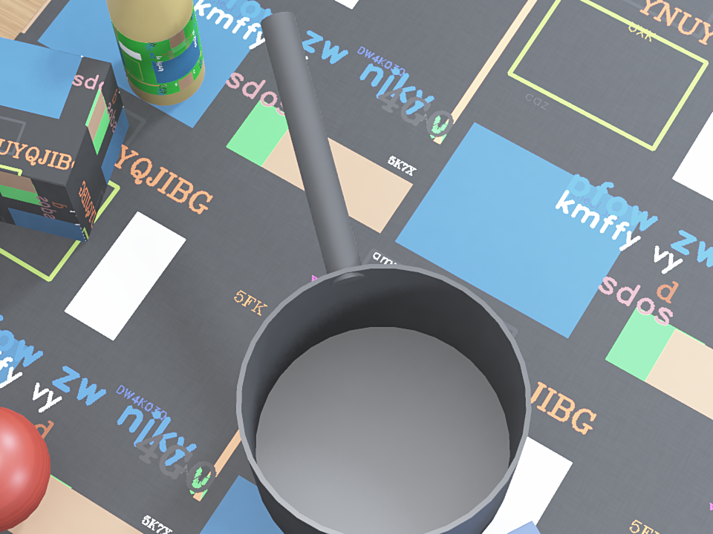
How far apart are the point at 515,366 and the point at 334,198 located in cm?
14.8

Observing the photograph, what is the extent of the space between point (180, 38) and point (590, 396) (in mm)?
349

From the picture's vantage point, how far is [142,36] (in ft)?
3.517

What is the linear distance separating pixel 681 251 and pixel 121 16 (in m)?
0.393

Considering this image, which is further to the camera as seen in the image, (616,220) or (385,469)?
(616,220)

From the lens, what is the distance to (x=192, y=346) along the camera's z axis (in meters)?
1.088

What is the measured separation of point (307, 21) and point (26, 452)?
0.371 m

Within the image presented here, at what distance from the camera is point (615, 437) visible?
3.483ft

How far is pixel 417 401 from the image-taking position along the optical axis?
42.04 inches

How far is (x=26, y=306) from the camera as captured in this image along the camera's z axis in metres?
1.100

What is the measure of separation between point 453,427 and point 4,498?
0.278 meters

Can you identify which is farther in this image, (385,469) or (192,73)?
(192,73)

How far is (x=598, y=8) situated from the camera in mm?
1183

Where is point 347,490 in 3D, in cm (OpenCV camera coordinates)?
(-0.5, 13.8, 104.6)

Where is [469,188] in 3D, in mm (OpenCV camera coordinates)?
(75, -53, 1130)

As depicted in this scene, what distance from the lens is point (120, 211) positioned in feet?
3.693

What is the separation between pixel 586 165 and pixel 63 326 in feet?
1.190

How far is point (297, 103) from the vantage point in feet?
3.368

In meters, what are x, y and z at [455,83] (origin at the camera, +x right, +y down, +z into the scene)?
(0.068, -0.126, 1.161)

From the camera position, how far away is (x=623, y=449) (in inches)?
41.68
